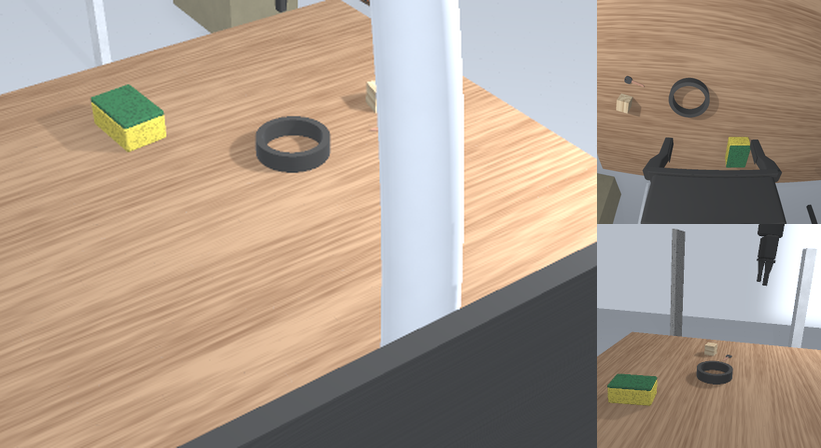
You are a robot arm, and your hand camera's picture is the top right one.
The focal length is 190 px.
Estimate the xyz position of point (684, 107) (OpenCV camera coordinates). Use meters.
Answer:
(-0.062, -0.012, 0.462)

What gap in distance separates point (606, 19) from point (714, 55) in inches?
10.00

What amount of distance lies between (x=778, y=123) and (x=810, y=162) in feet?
0.903

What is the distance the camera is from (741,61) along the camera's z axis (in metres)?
0.398

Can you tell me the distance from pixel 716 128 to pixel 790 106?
8.29 inches

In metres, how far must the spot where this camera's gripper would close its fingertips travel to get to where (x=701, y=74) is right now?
0.254

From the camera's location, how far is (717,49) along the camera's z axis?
1.252 ft

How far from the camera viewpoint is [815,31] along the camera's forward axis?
0.356 m

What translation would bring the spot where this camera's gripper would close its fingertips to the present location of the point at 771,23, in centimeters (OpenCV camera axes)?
(13.1, -21.7, 16.1)

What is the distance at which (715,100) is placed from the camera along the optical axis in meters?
0.453

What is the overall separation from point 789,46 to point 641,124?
1.399 ft

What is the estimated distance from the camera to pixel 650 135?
513 millimetres

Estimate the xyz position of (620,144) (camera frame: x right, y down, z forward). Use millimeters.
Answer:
(-274, 103, 533)

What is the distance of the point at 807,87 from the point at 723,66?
230 mm

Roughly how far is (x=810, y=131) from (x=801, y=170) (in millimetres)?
203

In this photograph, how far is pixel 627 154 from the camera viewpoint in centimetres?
55.9

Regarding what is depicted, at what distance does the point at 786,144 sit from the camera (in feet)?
1.812

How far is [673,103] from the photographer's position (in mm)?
429

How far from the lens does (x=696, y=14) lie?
338 mm

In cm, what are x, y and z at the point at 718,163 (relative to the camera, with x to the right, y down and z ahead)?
(3.0, 16.6, 58.8)

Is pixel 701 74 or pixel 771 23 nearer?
pixel 771 23
